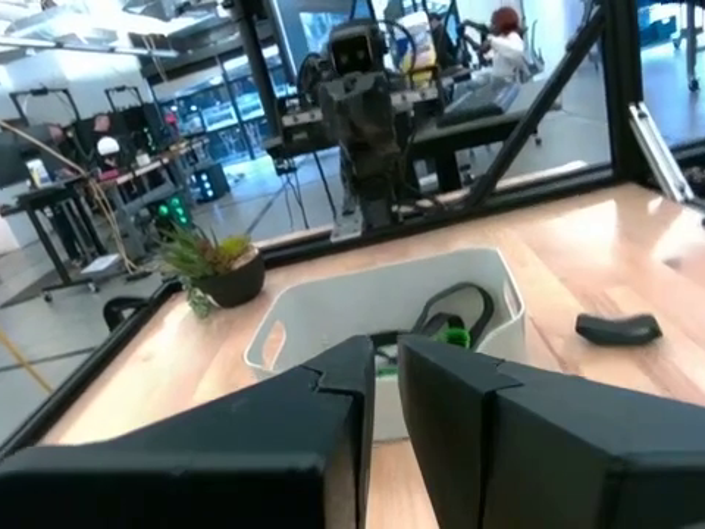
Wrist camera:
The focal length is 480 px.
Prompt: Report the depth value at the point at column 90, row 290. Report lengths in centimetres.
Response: 382.7

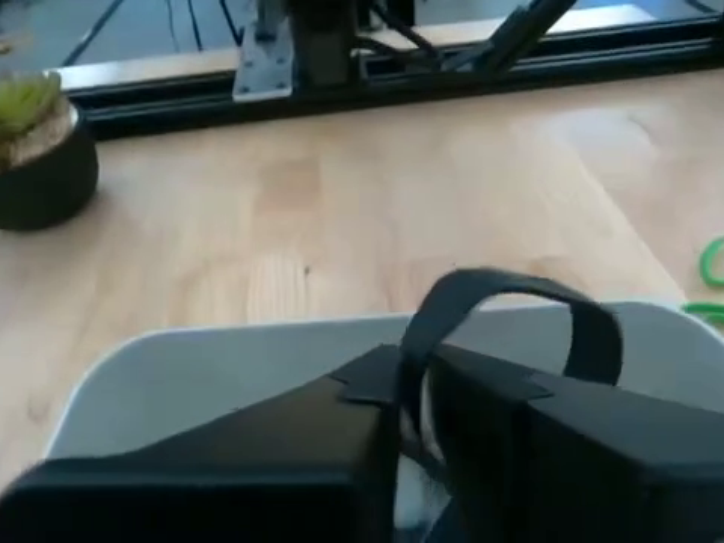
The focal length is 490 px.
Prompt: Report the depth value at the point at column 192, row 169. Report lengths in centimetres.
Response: 37.4

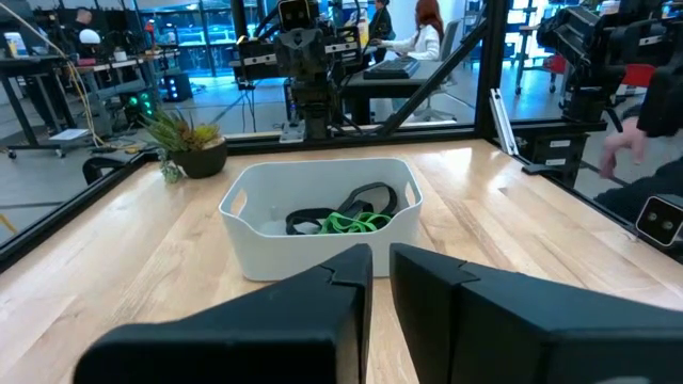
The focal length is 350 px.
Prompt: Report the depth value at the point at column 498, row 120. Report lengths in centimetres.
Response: 68.5

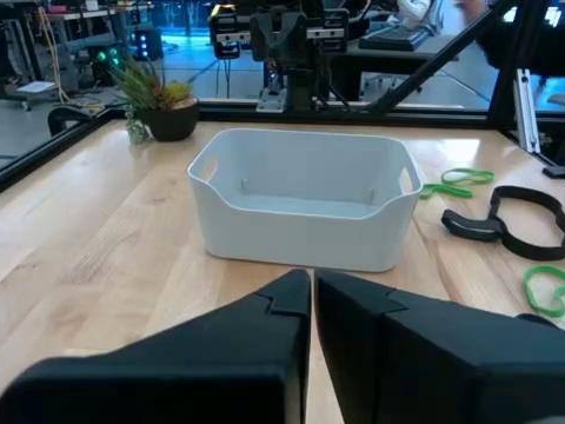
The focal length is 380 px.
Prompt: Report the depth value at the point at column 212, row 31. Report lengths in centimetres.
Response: 51.8

